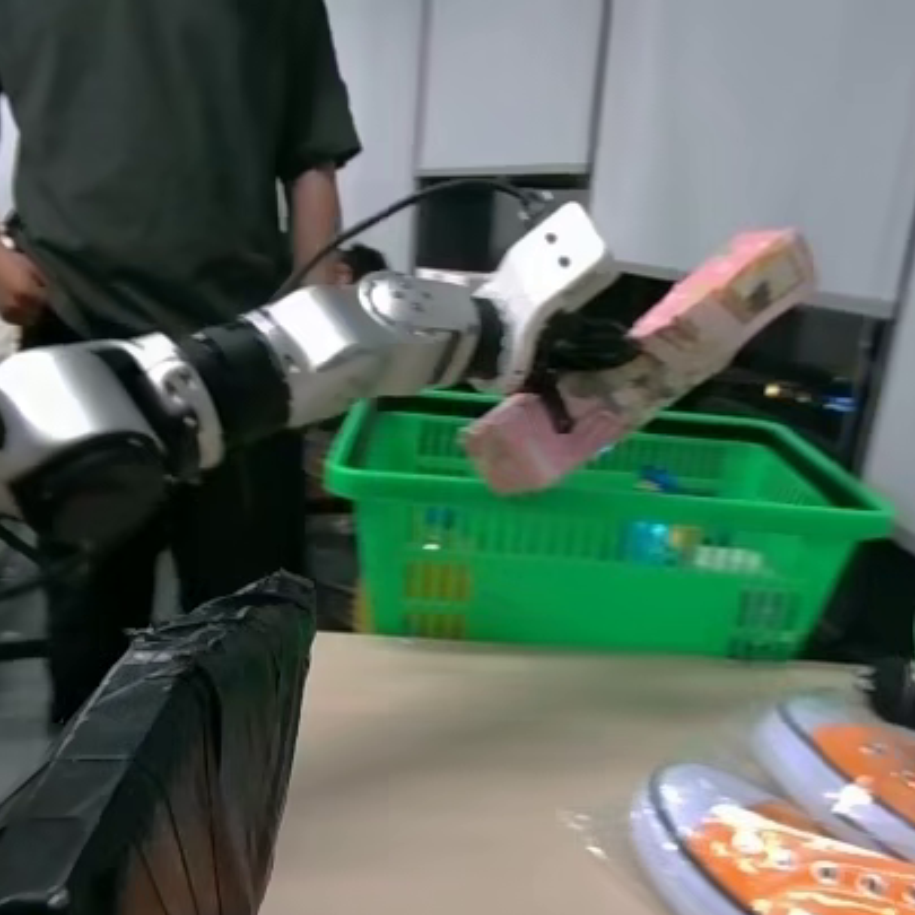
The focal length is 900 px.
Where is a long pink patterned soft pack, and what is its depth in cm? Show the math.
Location: (755, 281)
Edge pixels: (484, 475), (808, 249)
Size in pixels = √((808 - 484)² + (475 - 249)²) = 395 px
Real size ≈ 22.5 cm
Distance = focal length × real size / size in pixels = 900 × 22.5 / 395 = 51.3 cm
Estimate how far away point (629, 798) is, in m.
0.49
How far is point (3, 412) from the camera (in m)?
0.34
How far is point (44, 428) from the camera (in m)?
0.34
